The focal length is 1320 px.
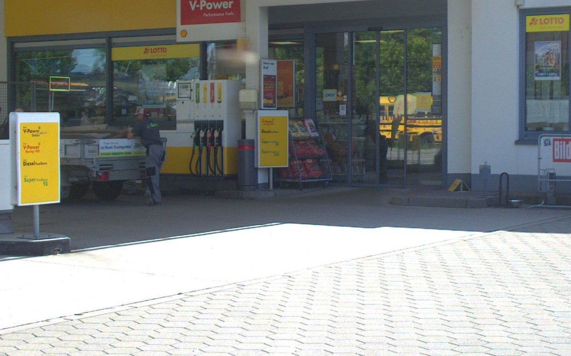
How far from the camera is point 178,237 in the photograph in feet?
53.1

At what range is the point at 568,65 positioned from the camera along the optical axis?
21161 mm

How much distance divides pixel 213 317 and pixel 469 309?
200 cm

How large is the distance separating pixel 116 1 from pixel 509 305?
57.2 feet

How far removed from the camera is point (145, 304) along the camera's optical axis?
10950 mm

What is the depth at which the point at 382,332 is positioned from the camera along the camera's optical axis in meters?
9.36

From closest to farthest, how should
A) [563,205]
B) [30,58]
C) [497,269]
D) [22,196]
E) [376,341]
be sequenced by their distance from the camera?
[376,341]
[497,269]
[22,196]
[563,205]
[30,58]

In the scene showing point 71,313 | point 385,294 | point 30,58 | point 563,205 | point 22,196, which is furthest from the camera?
point 30,58

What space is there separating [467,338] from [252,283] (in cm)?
338

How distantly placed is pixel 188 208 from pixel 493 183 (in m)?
5.14

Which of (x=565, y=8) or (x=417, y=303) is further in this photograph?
(x=565, y=8)

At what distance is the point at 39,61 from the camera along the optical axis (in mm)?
28788

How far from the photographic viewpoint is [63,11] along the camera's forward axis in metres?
27.4

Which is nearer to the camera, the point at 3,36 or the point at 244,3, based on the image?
the point at 244,3

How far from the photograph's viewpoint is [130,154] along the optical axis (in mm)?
21354

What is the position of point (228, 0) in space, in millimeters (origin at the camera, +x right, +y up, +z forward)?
(-1013, 3158, 23538)

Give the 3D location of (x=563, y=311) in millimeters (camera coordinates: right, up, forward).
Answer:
(2158, -1032, 10249)

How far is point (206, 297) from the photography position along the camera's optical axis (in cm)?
1108

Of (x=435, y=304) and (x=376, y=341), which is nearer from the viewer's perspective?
(x=376, y=341)

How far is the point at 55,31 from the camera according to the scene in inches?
1085

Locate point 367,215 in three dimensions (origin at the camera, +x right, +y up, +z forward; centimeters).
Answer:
(119, -53, 1909)

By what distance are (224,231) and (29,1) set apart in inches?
510

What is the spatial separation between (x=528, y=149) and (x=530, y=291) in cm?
1046
